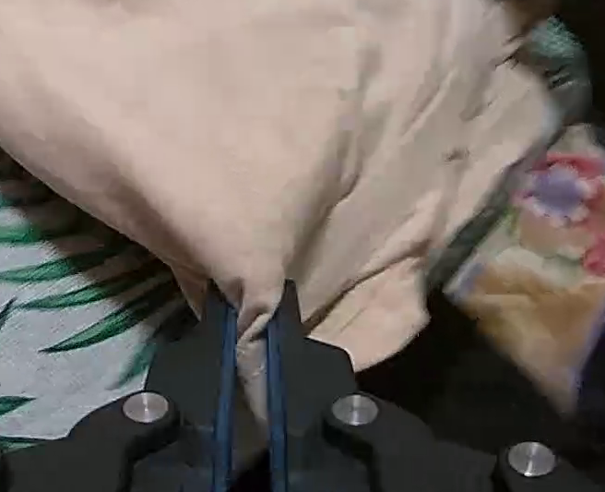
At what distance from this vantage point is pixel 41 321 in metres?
0.142

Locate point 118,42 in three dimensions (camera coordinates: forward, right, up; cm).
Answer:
(19.0, -6.7, 7.3)

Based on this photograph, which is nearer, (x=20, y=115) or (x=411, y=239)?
(x=20, y=115)

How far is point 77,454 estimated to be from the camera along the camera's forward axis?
0.072 m

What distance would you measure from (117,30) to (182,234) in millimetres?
98

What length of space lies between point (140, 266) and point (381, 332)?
0.072 m

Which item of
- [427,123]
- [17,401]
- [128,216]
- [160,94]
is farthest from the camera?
[427,123]

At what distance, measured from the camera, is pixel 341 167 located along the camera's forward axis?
18.2cm

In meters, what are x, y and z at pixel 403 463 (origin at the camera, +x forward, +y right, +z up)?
(0.076, 0.014, -0.031)

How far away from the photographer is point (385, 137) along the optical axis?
19.7 centimetres

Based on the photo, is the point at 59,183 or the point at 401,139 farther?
the point at 401,139

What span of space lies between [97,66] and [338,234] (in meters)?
0.099

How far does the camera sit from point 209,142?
0.557 ft

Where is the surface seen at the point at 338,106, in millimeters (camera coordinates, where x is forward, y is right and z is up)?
(192, 13, 47)

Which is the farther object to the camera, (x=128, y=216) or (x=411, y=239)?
(x=411, y=239)

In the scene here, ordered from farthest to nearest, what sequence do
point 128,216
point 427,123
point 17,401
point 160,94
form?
point 427,123, point 160,94, point 128,216, point 17,401

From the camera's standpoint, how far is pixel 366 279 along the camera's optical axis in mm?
175

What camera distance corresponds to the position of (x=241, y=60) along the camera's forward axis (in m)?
0.197

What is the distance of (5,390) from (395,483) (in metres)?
0.104

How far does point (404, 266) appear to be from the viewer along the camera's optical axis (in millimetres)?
179

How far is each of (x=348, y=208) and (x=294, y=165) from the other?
0.074ft

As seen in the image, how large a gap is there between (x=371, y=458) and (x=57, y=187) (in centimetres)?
12.2

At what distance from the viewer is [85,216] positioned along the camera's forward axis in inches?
6.48
